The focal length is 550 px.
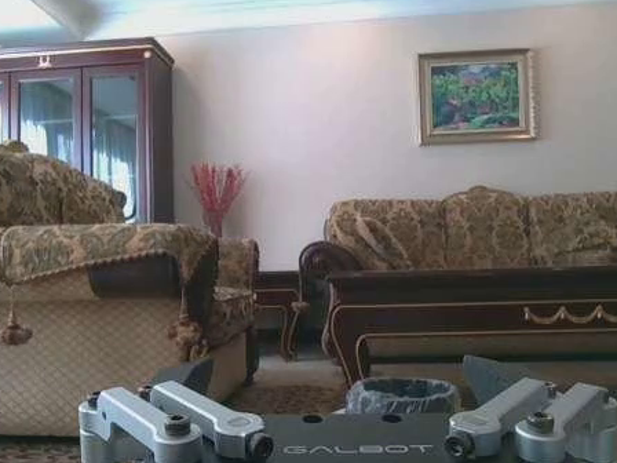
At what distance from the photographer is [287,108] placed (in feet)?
12.986

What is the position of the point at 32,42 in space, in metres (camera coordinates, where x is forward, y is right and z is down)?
(4.231, -2.143, -1.470)

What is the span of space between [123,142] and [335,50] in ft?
5.355

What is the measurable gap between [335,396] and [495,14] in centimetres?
300.4

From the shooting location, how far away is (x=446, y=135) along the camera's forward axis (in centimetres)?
382.2

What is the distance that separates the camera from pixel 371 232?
3.032 meters

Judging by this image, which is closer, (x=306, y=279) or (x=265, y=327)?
(x=306, y=279)

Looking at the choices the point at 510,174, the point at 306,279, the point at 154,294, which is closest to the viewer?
the point at 154,294

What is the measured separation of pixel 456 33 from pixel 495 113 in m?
0.638

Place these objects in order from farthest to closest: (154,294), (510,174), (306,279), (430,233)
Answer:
(510,174) → (430,233) → (306,279) → (154,294)

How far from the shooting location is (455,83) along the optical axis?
12.573 ft

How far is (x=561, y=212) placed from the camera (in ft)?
11.117

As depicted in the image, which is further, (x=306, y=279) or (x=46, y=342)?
(x=306, y=279)

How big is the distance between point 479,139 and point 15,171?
117.23 inches

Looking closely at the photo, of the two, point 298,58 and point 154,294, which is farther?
point 298,58

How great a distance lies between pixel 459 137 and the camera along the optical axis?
3813 mm

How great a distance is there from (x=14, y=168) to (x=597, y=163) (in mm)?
3526

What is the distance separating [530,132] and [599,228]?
876mm

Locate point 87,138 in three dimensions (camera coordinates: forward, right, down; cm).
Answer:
(368.0, -149.3, -62.7)

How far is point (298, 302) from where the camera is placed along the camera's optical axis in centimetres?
299.7

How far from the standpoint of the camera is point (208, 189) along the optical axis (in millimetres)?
3743

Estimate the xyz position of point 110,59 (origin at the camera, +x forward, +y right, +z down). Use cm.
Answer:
(365.0, -132.2, -114.7)

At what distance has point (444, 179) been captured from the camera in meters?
3.810
